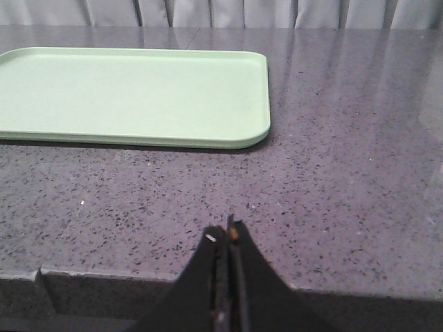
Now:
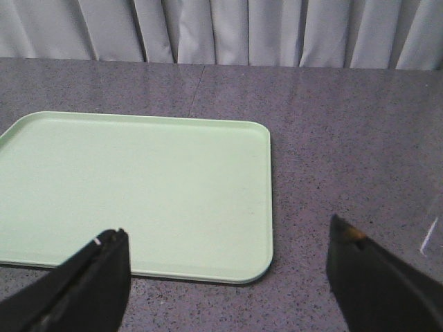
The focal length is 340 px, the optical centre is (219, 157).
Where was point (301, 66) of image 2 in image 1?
[296, 27]
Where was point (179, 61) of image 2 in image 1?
[174, 25]
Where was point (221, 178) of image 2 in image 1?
[216, 88]
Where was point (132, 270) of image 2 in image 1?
[117, 140]
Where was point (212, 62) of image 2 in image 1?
[207, 26]
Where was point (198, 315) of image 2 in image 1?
[188, 172]
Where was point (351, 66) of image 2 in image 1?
[347, 27]
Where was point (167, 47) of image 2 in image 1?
[162, 10]
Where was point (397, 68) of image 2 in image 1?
[392, 27]
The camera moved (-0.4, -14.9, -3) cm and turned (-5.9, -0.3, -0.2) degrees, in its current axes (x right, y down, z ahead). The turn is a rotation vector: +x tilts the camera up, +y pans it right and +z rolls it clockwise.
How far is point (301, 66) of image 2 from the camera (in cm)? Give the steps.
Match in image 1: (296, 27)
Lens distortion: small
Corrected for the turn = (296, 27) rotated by (5.9, 0.3, 0.2) degrees = (302, -15)
Parallax in y = -15 − 66 = -81 px
Pixels from centre = -15 − 157 = -172 px
Depth = (focal length × move down − pixels from centre × move ahead) ÷ parallax = (340 × (-14.9) − (-172) × (-3)) ÷ (-81) = (-5066 − 516) ÷ (-81) = -5582 ÷ (-81) = 68.9 cm
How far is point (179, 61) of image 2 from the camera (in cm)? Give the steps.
Match in image 1: (174, 25)
Lens distortion: small
Corrected for the turn = (174, 25) rotated by (5.9, 0.3, 0.2) degrees = (174, -17)
Parallax in y = -17 − 61 = -78 px
Pixels from centre = -17 − 157 = -174 px
Depth = (focal length × move down − pixels from centre × move ahead) ÷ parallax = (340 × (-14.9) − (-174) × (-3)) ÷ (-78) = (-5066 − 522) ÷ (-78) = -5588 ÷ (-78) = 71.6 cm
